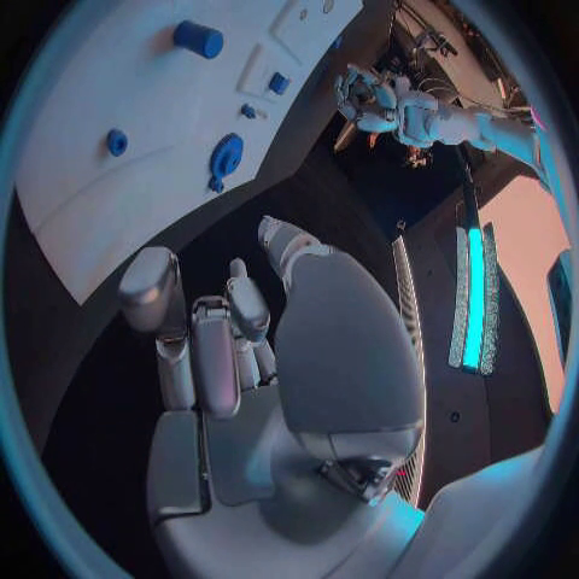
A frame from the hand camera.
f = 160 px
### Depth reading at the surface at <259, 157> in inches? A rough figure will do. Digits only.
12

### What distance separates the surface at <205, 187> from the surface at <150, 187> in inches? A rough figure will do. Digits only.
4

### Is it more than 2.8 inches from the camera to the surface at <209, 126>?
yep

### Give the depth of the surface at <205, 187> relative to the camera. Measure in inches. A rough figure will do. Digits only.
9

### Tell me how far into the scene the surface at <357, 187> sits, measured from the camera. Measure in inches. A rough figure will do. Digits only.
85

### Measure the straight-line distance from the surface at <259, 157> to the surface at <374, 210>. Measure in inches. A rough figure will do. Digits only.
99

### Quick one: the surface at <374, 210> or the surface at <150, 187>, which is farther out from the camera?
surface at <374, 210>

